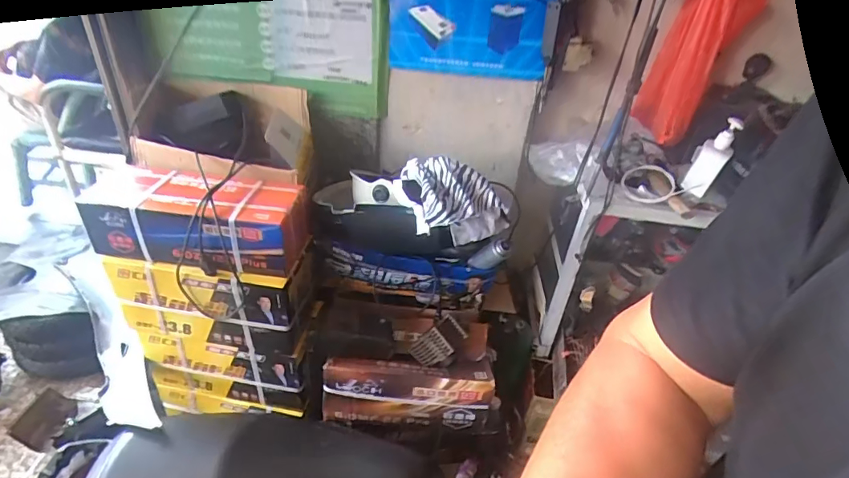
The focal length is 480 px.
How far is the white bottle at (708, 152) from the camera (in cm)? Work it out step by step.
Edge pixels: (739, 119), (685, 193)
Actual size ~ 20.4 cm
Size in the image = sqrt((739 - 685)**2 + (193 - 119)**2) = 92 px
Distance = focal length * actual size / size in the image = 480 * 20.4 / 92 = 106.4 cm
